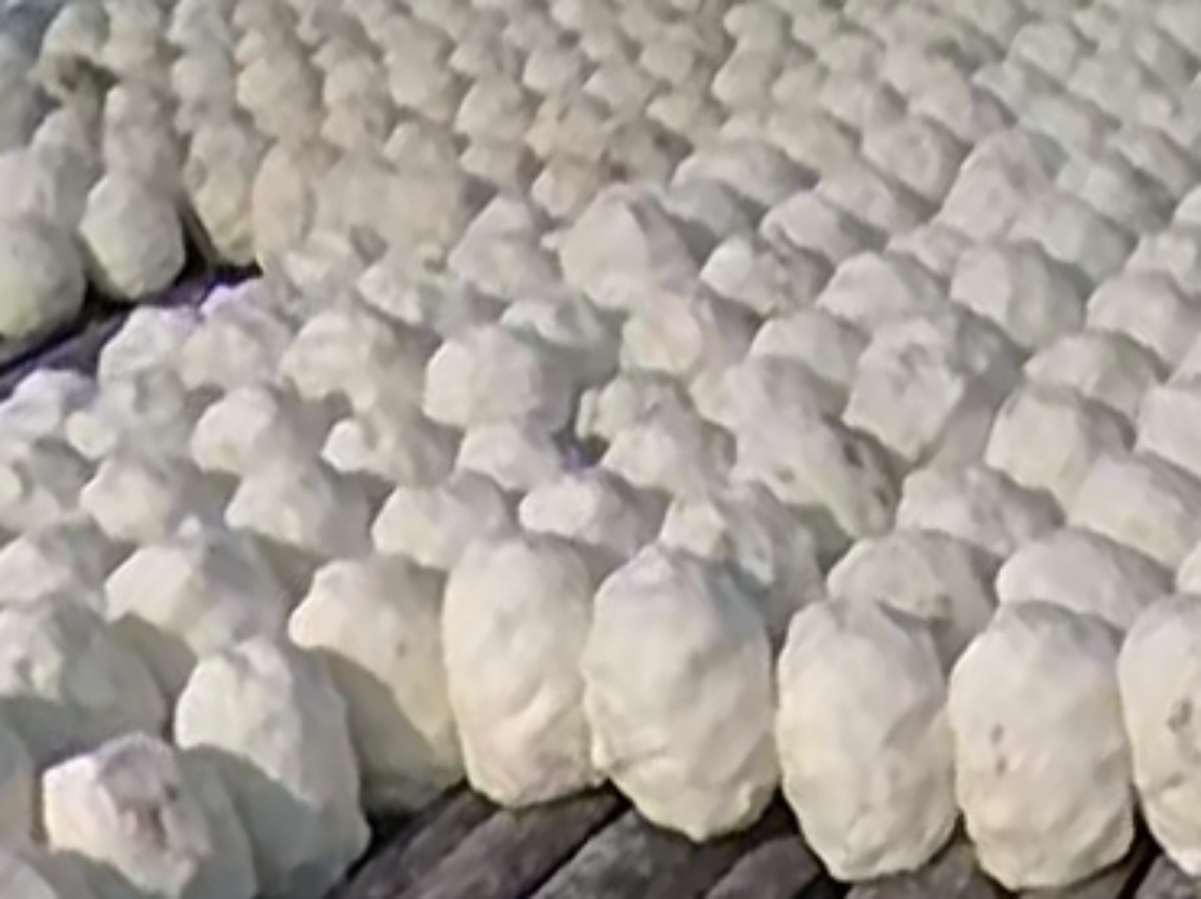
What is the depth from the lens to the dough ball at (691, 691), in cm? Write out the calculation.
Edge pixels: (678, 550), (693, 840)
Physical size parallel to the image plane ≈ 12.4 cm
Size in the image = √((693 - 678)² + (840 - 550)²) = 290 px
Focal length ≈ 2180 px
Depth = focal length × physical size / size in the image = 2180 × 12.4 / 290 = 93.2 cm
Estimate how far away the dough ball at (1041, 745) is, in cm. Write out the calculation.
Edge pixels: (1026, 601), (1053, 888)
Physical size parallel to the image plane ≈ 12.0 cm
Size in the image = √((1053 - 1026)² + (888 - 601)²) = 288 px
Depth = focal length × physical size / size in the image = 2180 × 12.0 / 288 = 90.8 cm
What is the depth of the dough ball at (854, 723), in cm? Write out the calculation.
Edge pixels: (856, 596), (877, 879)
Physical size parallel to the image plane ≈ 12.0 cm
Size in the image = √((877 - 856)² + (879 - 596)²) = 284 px
Depth = focal length × physical size / size in the image = 2180 × 12.0 / 284 = 92.1 cm
